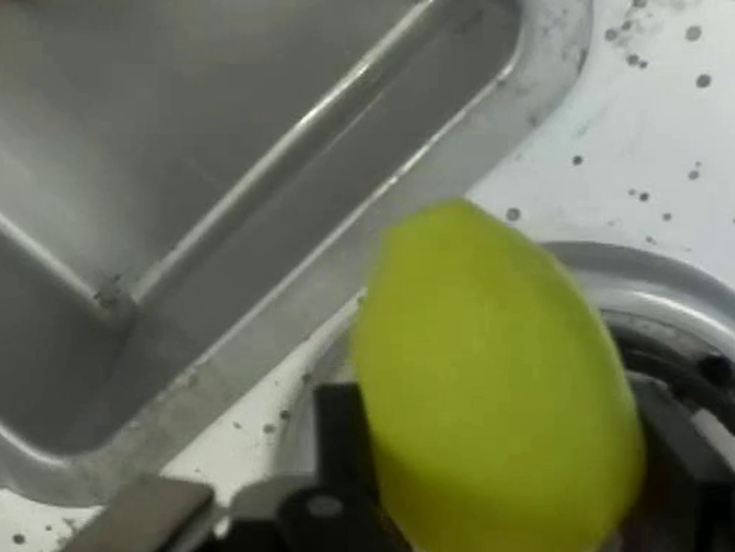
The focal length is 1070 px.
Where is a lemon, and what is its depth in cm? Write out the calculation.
Pixel: (505, 431)
Opposite edges: (357, 322), (636, 496)
Span in the image = sqrt((636 - 357)**2 + (496 - 322)**2) = 329 px
Real span ~ 4.4 cm
Depth = focal length * real span / span in the image = 1070 * 4.4 / 329 = 14.3 cm
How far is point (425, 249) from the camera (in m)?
0.146
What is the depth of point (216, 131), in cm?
29.0
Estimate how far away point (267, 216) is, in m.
0.269
